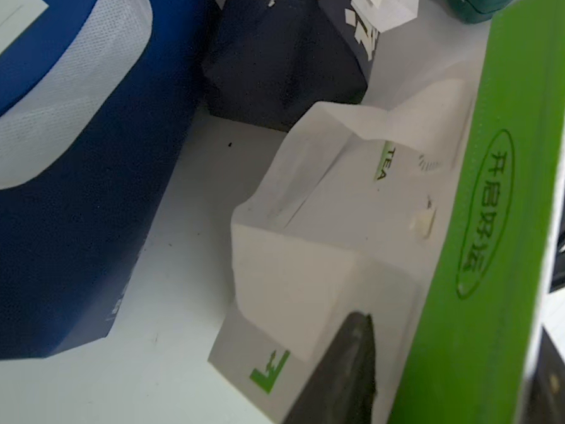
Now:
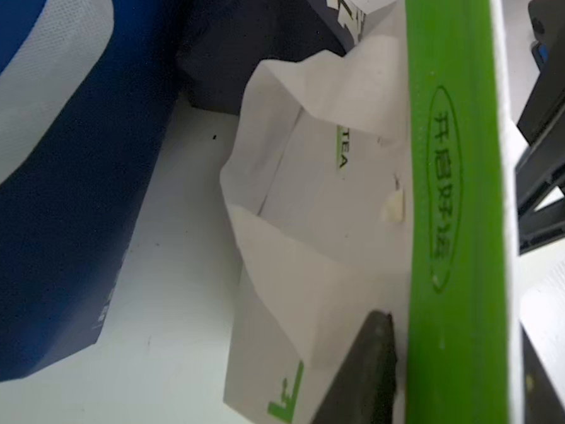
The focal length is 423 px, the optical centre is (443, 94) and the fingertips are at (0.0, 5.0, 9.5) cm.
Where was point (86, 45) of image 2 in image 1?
[125, 49]
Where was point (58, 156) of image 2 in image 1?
[93, 149]
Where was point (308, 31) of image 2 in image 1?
[327, 44]
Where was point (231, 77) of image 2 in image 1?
[252, 87]
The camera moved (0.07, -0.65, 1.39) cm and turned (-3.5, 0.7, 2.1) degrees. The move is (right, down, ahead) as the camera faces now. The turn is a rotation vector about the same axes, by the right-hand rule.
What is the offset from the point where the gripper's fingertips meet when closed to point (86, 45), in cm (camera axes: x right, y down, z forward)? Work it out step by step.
Match in image 1: (125, 49)
Lens distortion: small
Without the rotation = (125, 49) rotated by (3.5, -0.7, -2.1) degrees = (112, 34)
Disparity in x = 112 - 86 = 26 px
Pixels from centre = 112 - 443 = -331 px
Depth = (focal length · move right - pixels from centre · move ahead) / disparity = (423 · 0.07 - (-331) · 1.39) / 26 = (29.61 - (-460.09)) / 26 = 489.7 / 26 = 18.8 cm
Right of the camera = (x - centre x) · depth / focal length = (86 - 443) · 18.8 / 423 = -15.9 cm
Down from the camera = (y - centre y) · depth / focal length = (45 - 94) · 18.8 / 423 = -2.2 cm
From the fingertips = (right, down, depth) - fingertips = (-15.9, -2.2, 18.8) - (0.0, 5.0, 9.5) = (-15.9, -7.2, 9.3) cm
Between the fingers? no
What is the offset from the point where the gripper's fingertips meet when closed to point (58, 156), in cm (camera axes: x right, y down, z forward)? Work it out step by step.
Match in image 1: (93, 149)
Lens distortion: small
Without the rotation = (93, 149) rotated by (3.5, -0.7, -2.1) degrees = (89, 136)
Disparity in x = 89 - 58 = 31 px
Pixels from centre = 89 - 443 = -354 px
Depth = (focal length · move right - pixels from centre · move ahead) / disparity = (423 · 0.07 - (-354) · 1.39) / 31 = (29.61 - (-492.06)) / 31 = 521.67 / 31 = 16.8 cm
Right of the camera ≈ -15.4 cm
Down from the camera ≈ 2.3 cm
From the fingertips = (right, down, depth) - fingertips = (-15.4, 2.3, 16.8) - (0.0, 5.0, 9.5) = (-15.4, -2.7, 7.3) cm
Between the fingers? no
